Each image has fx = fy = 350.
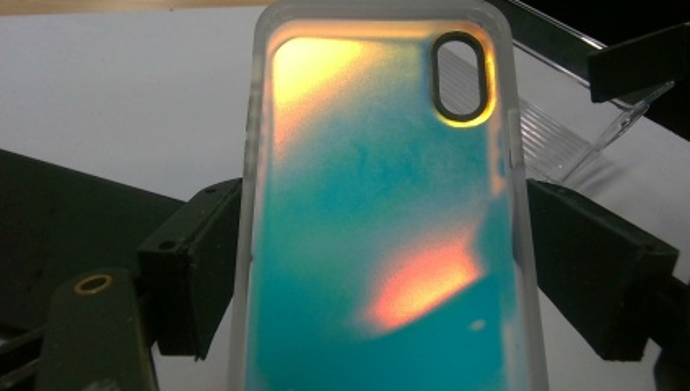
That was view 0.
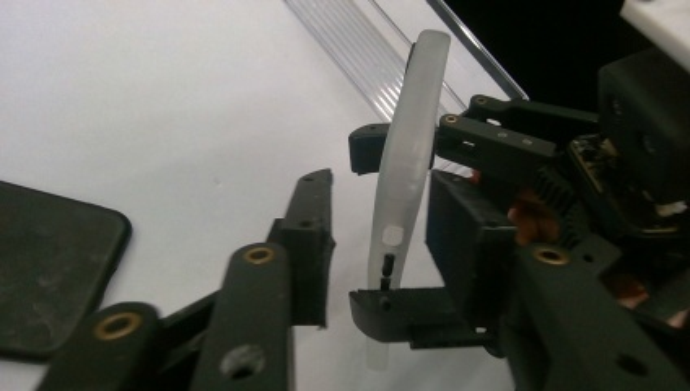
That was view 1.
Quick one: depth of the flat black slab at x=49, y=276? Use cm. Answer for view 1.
16.8 centimetres
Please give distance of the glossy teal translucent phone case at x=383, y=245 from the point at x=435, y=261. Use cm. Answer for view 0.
1.2 centimetres
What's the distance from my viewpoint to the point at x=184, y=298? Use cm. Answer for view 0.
6.5 centimetres
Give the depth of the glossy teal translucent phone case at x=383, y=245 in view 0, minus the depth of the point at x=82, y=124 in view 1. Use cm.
-13.8 centimetres
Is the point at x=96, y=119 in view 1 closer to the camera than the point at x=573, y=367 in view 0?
nope
